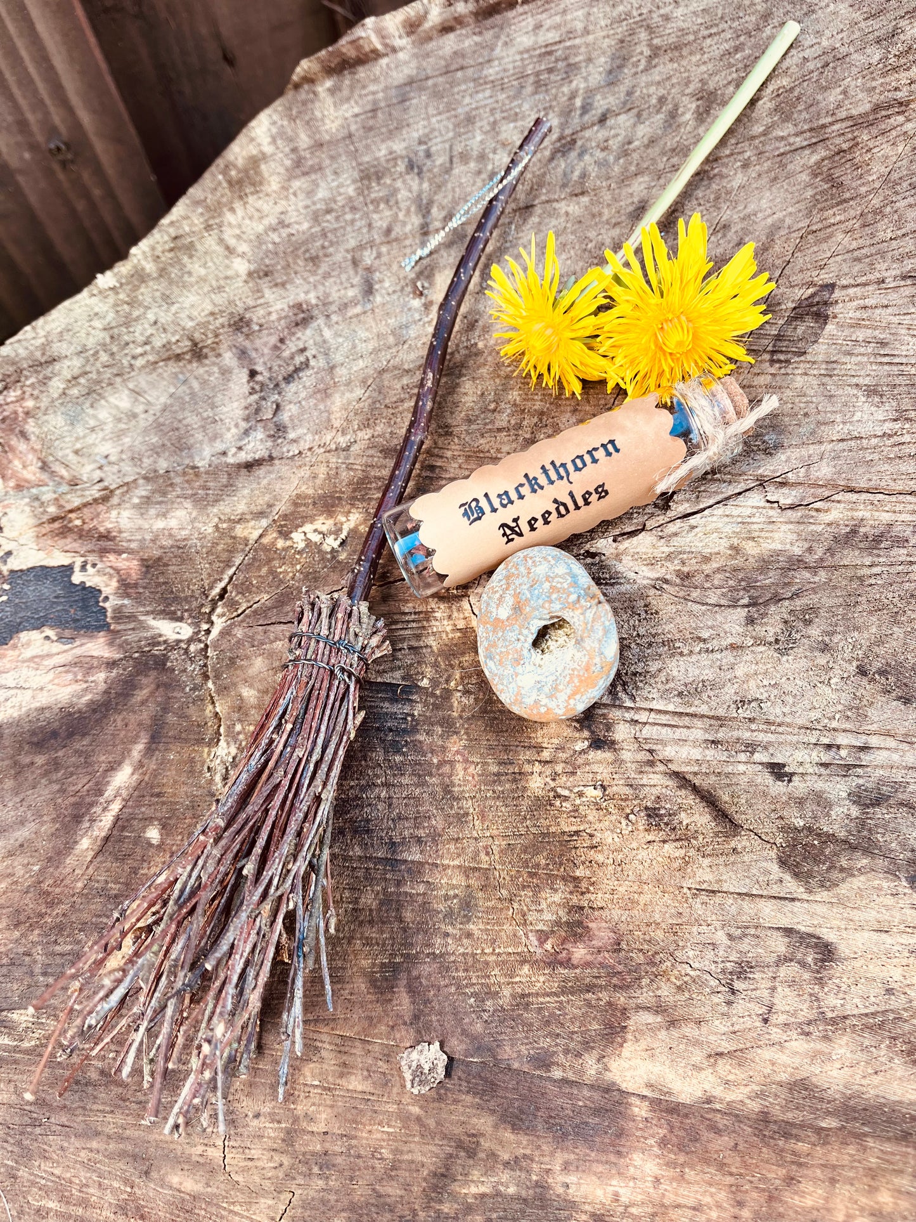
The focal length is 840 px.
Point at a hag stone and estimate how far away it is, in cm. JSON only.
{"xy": [546, 636], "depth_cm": 16.6}
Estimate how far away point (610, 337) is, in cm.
17.6
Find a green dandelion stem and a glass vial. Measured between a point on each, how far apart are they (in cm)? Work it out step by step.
Green dandelion stem: pixel (719, 129), depth ≈ 18.5 cm
Glass vial: pixel (566, 483), depth ≈ 17.1 cm
Difference in the image plane ≈ 8.8 cm
Depth difference = 18.5 − 17.1 = 1.4 cm
Straight-line distance = √(difference in the image plane² + depth difference²) = √(8.8² + 1.4²) = 8.9 cm
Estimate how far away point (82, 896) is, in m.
0.169
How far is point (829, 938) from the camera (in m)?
0.157
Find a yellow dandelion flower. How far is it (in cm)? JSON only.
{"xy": [678, 313], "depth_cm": 16.8}
